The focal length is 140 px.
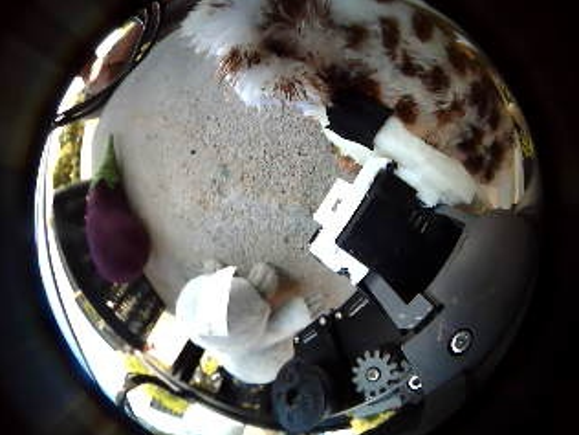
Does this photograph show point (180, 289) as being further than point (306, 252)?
Yes

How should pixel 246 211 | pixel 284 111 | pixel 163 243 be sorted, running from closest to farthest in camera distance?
pixel 284 111, pixel 246 211, pixel 163 243

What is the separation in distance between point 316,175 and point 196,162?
9.1 centimetres

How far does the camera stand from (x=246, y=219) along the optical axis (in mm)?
101

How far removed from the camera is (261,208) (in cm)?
9.6

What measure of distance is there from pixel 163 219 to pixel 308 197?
14.9cm

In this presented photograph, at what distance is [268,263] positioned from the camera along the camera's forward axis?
11.2 centimetres

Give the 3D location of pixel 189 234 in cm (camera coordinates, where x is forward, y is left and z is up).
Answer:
(11.5, 9.5, -1.6)

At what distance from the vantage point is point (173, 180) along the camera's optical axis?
0.325ft

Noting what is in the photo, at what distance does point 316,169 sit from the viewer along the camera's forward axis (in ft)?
0.273

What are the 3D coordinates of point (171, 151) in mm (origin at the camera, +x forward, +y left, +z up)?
(90, 104, 58)

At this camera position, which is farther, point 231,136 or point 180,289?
point 180,289

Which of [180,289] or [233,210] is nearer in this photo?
[233,210]

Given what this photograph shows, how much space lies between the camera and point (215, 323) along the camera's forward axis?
0.062 metres

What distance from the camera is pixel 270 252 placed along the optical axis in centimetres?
10.8

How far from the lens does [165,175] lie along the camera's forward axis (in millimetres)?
98

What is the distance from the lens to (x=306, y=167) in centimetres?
8.4

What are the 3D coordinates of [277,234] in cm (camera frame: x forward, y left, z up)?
(10.1, 0.9, -1.2)

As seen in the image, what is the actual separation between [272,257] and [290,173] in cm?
6.7

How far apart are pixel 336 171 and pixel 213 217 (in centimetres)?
9.8

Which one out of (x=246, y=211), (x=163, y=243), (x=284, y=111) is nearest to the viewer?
(x=284, y=111)

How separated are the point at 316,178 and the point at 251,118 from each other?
5.9 cm
